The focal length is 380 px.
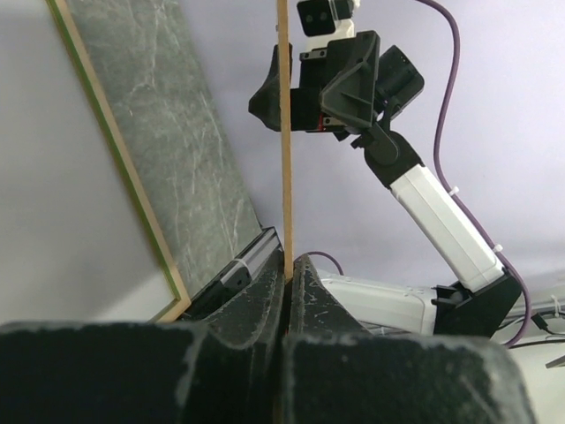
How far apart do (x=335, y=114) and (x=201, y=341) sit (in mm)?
347

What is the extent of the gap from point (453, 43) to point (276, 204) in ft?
1.563

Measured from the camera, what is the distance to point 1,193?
36.8 cm

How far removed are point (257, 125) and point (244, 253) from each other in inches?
11.01

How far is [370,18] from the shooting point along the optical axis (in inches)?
27.39

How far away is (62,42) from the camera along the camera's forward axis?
1.559ft

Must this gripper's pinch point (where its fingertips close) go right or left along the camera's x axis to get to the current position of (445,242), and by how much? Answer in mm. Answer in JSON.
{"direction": "right", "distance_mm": 205}

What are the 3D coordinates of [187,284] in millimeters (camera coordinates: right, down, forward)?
(-140, 108, 576)

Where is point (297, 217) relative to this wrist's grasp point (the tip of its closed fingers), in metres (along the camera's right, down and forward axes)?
(0.029, -0.005, 0.716)

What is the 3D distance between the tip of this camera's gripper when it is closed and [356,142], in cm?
35.5

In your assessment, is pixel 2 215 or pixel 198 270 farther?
pixel 198 270

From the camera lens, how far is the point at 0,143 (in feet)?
1.245

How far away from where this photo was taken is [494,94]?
2.220ft

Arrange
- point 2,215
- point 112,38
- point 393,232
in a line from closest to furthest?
1. point 2,215
2. point 112,38
3. point 393,232

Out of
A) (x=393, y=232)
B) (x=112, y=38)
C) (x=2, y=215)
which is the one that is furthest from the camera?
(x=393, y=232)

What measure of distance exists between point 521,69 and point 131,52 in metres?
0.660

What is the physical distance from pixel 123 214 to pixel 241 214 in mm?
311

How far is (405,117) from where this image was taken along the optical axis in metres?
0.731

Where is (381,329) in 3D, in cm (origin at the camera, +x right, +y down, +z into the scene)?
(14.2, 16.8, 53.3)

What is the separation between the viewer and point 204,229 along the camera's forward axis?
0.649 m

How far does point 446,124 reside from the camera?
71.7 cm

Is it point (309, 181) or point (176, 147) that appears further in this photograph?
point (309, 181)

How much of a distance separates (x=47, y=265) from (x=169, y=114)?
1.091 feet

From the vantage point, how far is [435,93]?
0.701 m

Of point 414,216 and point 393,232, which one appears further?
point 393,232

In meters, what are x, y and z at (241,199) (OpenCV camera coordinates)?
(-0.083, -0.026, 0.799)

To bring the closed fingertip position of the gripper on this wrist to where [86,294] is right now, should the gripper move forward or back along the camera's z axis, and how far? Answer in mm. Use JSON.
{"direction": "forward", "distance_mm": 270}
